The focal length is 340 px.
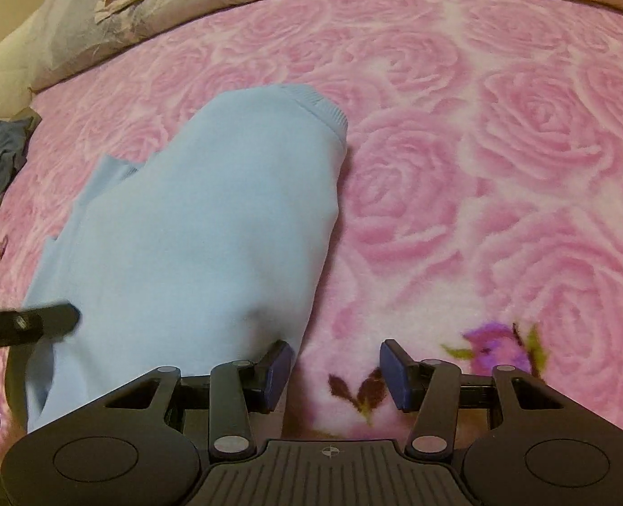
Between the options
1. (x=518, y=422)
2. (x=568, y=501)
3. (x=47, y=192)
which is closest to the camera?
(x=568, y=501)

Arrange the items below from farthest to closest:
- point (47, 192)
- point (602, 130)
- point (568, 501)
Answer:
point (47, 192) > point (602, 130) > point (568, 501)

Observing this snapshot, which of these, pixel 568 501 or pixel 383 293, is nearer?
pixel 568 501

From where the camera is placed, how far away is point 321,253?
176mm

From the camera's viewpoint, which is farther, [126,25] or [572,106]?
[126,25]

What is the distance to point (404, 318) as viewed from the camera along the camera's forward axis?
166mm

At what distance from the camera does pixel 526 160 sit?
7.17 inches

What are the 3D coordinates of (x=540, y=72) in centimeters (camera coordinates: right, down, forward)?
(19.4, -16.0, 21.2)

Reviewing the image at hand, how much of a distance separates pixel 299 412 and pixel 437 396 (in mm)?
104

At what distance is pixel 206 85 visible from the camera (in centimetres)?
33.5

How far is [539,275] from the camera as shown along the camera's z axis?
0.151m

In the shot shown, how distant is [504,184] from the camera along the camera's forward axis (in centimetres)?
18.0

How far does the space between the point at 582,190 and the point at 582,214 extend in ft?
0.064

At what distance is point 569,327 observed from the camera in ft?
0.440

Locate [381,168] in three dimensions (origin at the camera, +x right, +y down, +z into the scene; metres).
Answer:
(0.045, -0.056, 0.212)

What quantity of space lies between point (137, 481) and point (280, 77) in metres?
0.332

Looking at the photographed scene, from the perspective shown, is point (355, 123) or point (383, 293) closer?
point (383, 293)

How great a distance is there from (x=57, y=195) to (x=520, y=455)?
49.4cm

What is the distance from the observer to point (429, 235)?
181mm

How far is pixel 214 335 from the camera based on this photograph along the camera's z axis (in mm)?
119

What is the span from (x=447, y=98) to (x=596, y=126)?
0.408 ft

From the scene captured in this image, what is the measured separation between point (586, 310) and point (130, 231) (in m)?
0.242

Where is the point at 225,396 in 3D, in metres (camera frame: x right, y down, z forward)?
(-0.021, 0.034, 0.073)
